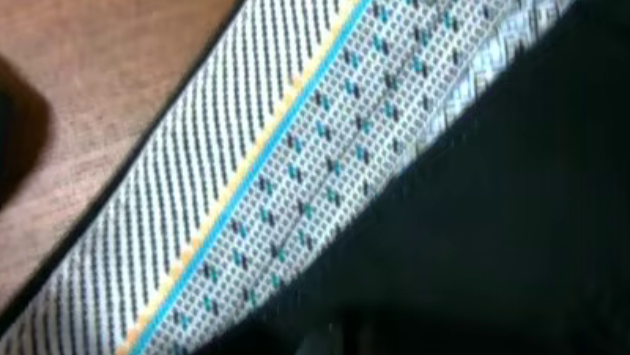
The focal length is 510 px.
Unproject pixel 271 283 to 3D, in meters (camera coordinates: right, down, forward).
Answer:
(-0.009, 0.022, 0.110)

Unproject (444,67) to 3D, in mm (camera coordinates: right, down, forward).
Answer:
(27, -23, 104)

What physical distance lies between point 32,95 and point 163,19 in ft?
0.112

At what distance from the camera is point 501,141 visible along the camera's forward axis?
10.7 cm

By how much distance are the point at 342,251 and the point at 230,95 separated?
0.132 ft

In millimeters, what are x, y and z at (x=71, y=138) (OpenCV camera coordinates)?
(-53, -9, 116)

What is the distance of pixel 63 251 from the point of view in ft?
0.375

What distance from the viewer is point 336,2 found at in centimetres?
10.1

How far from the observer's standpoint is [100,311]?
11.0 centimetres

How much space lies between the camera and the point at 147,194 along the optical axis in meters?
0.109

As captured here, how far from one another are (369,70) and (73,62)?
0.066 meters

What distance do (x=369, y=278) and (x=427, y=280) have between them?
1.3 centimetres

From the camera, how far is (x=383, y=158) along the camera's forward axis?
108 millimetres

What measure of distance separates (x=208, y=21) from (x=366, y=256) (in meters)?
0.061

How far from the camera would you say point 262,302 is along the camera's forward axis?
0.360ft

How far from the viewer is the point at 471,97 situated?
4.15 inches

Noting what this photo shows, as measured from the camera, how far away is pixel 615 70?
0.336 ft

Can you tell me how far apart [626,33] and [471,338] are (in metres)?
0.073
